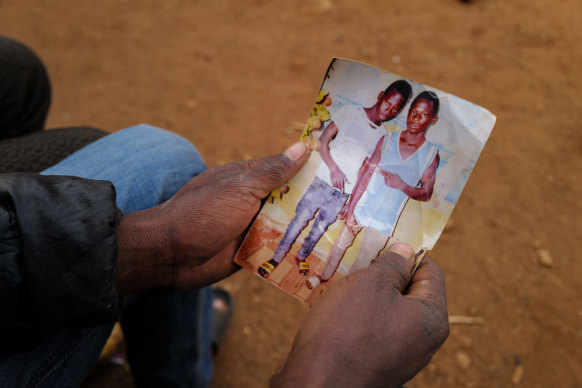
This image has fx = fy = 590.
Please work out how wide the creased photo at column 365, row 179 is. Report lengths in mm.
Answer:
The creased photo at column 365, row 179: about 137 millimetres.
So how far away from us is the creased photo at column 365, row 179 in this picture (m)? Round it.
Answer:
The camera is 0.46 metres from the creased photo at column 365, row 179.
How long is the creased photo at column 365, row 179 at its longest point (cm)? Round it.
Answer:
Around 20 centimetres, longest side.
